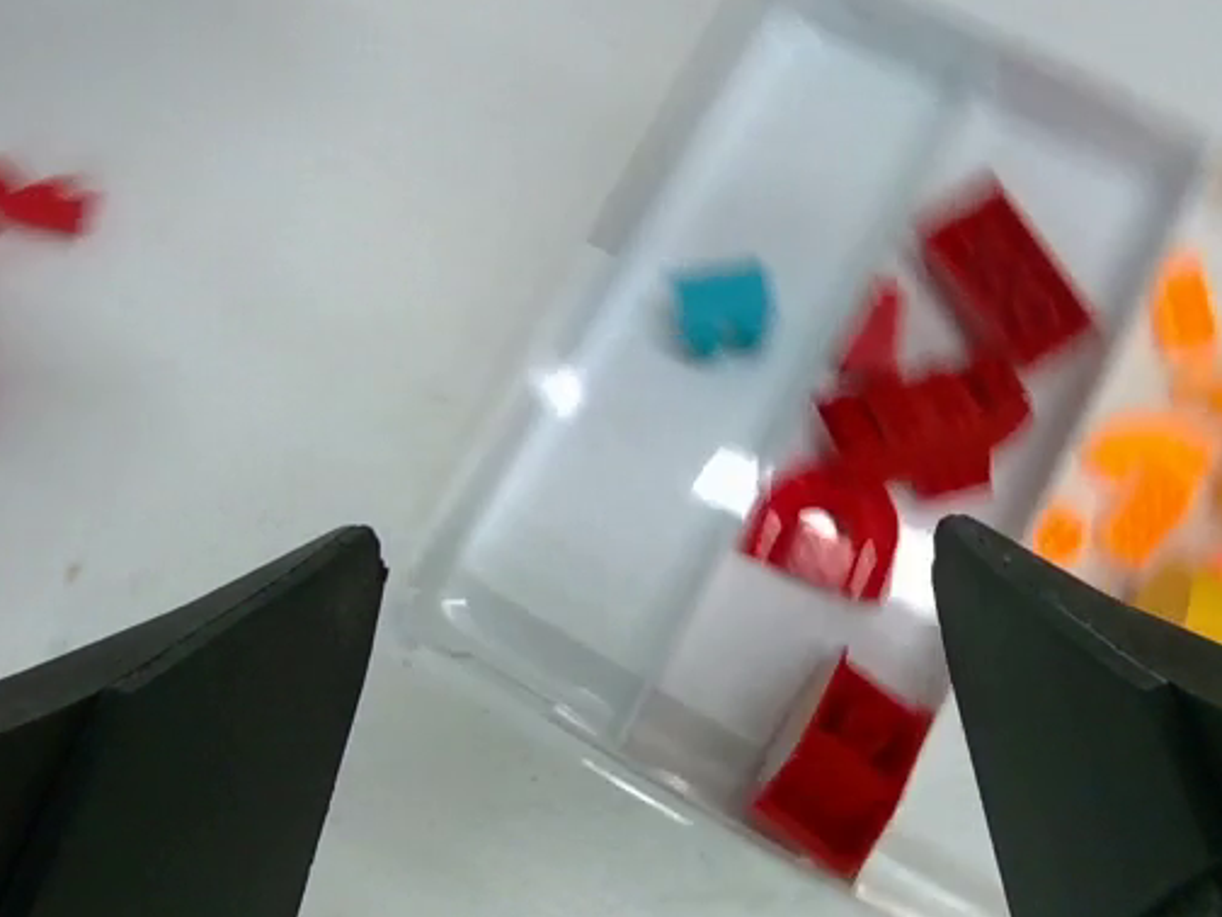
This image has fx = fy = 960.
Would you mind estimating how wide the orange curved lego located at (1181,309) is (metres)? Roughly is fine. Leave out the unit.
0.02
